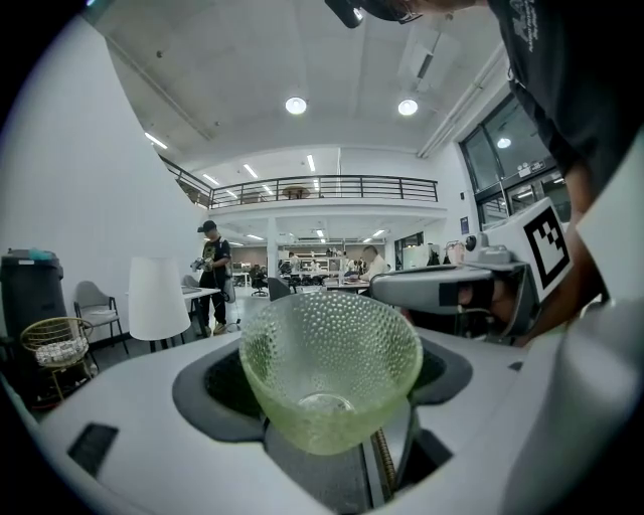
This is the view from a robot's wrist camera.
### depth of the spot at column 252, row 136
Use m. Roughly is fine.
Approximately 4.0 m

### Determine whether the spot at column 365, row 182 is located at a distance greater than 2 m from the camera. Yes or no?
Yes

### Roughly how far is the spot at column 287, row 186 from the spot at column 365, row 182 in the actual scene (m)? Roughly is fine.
Approximately 2.5 m

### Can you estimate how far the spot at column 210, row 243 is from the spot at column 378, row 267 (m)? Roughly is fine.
Approximately 2.5 m

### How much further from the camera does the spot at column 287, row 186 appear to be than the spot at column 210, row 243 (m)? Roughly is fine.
Approximately 2.6 m

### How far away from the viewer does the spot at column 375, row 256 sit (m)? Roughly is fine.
Approximately 2.2 m

